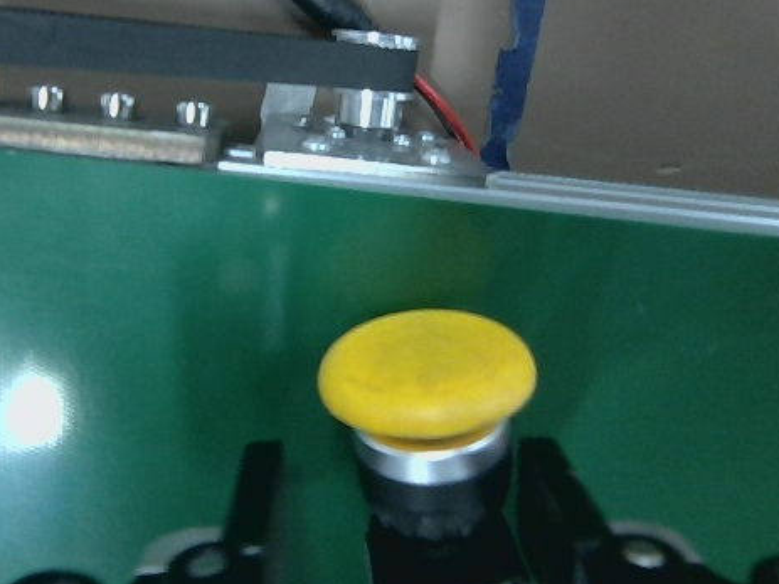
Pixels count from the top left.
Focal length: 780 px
In the wrist view, how should the gripper be shifted to sit in line with the yellow-capped button? Answer in a sentence. -> Before approaching the yellow-capped button, the arm must first move 0.003 m to the right and 0.031 m up.
Estimate how far from the lens the yellow-capped button is. Answer in a sentence. -> The distance from the camera to the yellow-capped button comes out to 0.136 m.
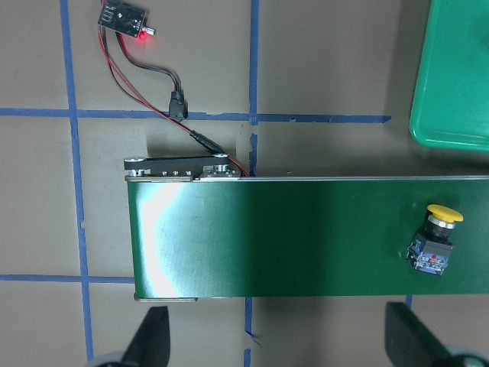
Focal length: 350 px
Estimate how far from the lens the yellow-capped button is. Answer in a sentence. -> The distance from the camera to the yellow-capped button comes out to 0.413 m.
